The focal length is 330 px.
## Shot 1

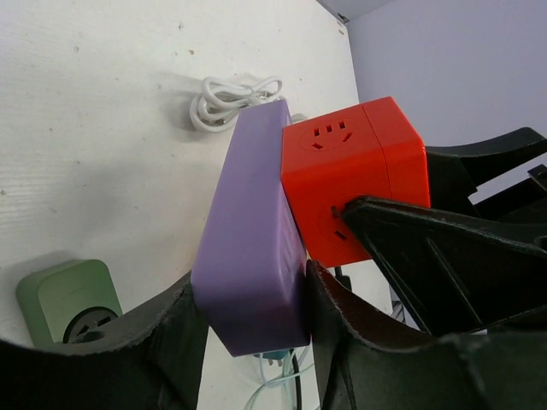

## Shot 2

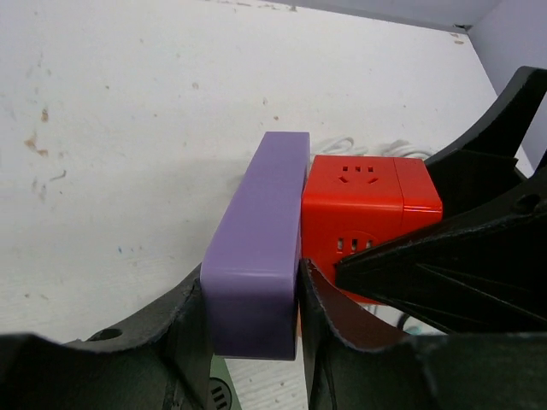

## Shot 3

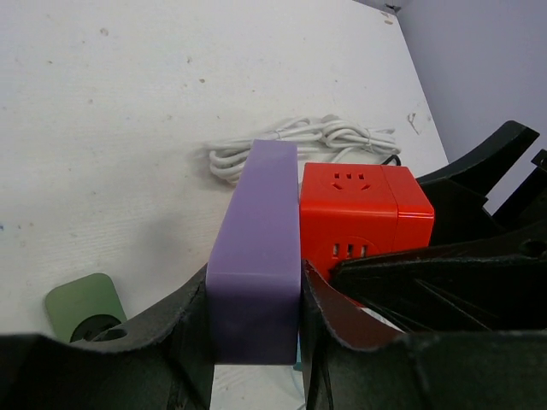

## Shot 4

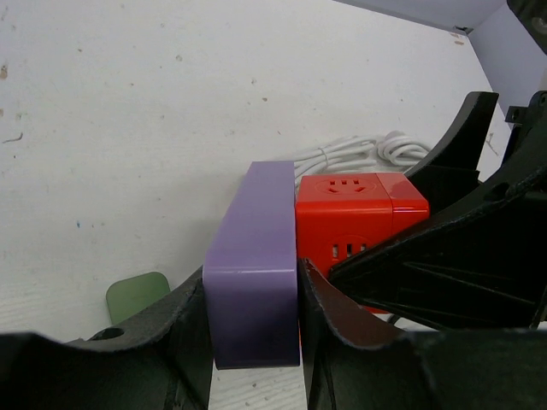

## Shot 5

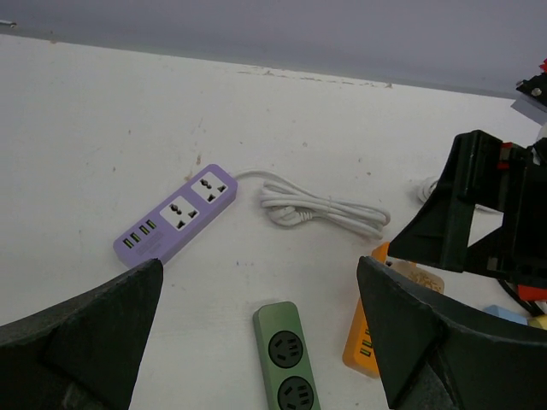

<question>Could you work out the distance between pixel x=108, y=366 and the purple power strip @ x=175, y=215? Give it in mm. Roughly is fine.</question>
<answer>295 millimetres</answer>
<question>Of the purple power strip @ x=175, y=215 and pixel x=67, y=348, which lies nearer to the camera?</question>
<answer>Pixel x=67, y=348</answer>
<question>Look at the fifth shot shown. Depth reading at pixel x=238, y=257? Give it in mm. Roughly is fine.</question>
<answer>407 millimetres</answer>
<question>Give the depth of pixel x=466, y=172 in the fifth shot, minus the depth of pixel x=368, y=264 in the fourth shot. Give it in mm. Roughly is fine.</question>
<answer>86 millimetres</answer>
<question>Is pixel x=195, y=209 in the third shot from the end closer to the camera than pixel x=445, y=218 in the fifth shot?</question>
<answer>Nope</answer>
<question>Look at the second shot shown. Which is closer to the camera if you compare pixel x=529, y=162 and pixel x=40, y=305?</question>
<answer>Pixel x=40, y=305</answer>
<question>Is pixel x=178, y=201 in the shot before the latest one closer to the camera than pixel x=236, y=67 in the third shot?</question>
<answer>Yep</answer>
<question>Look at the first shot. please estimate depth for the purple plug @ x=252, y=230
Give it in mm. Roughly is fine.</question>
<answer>121 millimetres</answer>
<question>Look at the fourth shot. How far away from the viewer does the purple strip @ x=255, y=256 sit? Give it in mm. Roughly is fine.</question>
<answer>114 millimetres</answer>
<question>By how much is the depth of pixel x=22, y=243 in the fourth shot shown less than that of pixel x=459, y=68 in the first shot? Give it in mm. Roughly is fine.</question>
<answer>477 millimetres</answer>
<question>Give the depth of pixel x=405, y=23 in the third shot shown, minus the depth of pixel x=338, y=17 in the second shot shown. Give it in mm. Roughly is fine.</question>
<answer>227 millimetres</answer>
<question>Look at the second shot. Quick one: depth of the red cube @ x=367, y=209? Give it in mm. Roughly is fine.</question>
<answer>140 millimetres</answer>
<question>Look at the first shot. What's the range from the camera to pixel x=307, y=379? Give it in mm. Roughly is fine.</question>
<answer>465 millimetres</answer>
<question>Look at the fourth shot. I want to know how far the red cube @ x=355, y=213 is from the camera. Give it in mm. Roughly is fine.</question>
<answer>145 millimetres</answer>
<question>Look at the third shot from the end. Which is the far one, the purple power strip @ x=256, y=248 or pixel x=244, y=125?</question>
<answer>Pixel x=244, y=125</answer>
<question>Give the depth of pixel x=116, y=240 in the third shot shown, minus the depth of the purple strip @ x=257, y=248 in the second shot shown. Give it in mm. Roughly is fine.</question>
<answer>178 millimetres</answer>
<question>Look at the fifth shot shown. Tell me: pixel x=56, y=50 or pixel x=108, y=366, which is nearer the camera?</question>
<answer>Pixel x=108, y=366</answer>
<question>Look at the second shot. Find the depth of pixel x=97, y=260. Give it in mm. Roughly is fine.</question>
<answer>302 millimetres</answer>
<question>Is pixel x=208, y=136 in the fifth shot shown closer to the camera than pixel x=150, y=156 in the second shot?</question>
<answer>Nope</answer>
